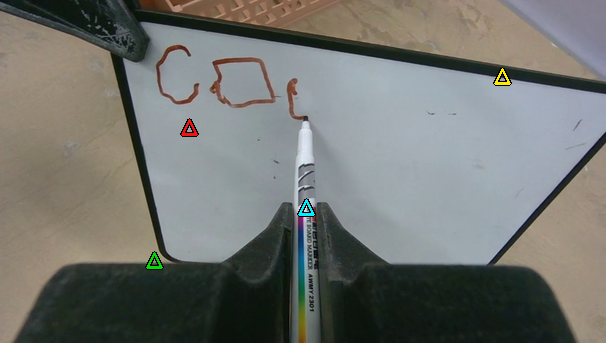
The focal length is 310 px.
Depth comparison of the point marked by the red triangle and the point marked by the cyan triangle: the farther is the point marked by the red triangle.
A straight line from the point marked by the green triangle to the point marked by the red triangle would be 17cm long.
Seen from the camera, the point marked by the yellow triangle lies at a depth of 17cm.
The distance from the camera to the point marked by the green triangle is 30cm.
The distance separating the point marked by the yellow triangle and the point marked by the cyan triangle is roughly 13cm.
